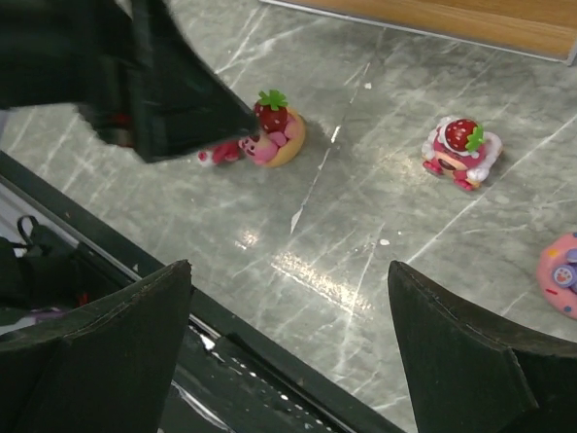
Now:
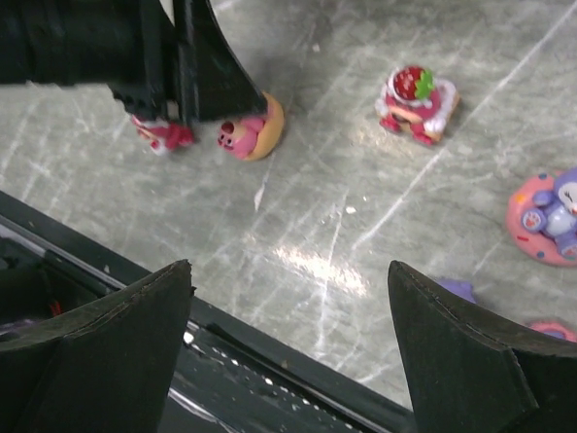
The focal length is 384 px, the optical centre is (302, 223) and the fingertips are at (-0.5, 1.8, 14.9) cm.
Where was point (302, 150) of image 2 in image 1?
[343, 179]
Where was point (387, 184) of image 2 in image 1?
[422, 222]
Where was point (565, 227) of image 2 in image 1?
out of view
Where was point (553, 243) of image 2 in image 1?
out of view
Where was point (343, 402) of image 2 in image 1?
[355, 427]
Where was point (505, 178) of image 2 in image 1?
[538, 231]
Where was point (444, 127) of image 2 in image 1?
[486, 177]
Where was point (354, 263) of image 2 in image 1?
[382, 293]
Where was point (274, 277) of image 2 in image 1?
[302, 297]
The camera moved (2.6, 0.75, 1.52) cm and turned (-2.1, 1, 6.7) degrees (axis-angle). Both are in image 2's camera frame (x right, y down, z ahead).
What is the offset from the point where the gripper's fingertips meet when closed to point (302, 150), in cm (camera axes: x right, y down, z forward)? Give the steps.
Match in image 1: (343, 179)
Lens distortion: small
Corrected for the turn = (343, 179) rotated by (2.1, -1, -6.7) degrees = (330, 161)
Shift in x = 330 - 302 = 28 px
Pixels from centre = 330 - 302 = 28 px
Depth = (focal length * move right - pixels from centre * move ahead) / shift = (384 * 2.6 - 28 * 1.52) / 28 = (998.4 - 42.56) / 28 = 955.84 / 28 = 34.1 cm
Right of the camera = (x - centre x) * depth / focal length = (302 - 302) * 34.1 / 384 = 0.0 cm
Down from the camera = (y - centre y) * depth / focal length = (150 - 223) * 34.1 / 384 = -6.5 cm
Offset = (right, down, depth) - fingertips = (0.0, -6.5, 34.1) - (-0.5, 1.8, 14.9) = (0.5, -8.3, 19.2) cm
Is that point where the fingertips would close? no
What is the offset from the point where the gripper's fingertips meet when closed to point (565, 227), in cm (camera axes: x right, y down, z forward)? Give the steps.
Match in image 1: out of view, so can't triangulate
Depth ~ 23.5 cm
Right of the camera ~ 16.4 cm
Down from the camera ~ 0.2 cm
Offset = (right, down, depth) - fingertips = (16.4, 0.2, 23.5) - (-0.5, 1.8, 14.9) = (16.9, -1.6, 8.6) cm
Is that point where the fingertips would close? no
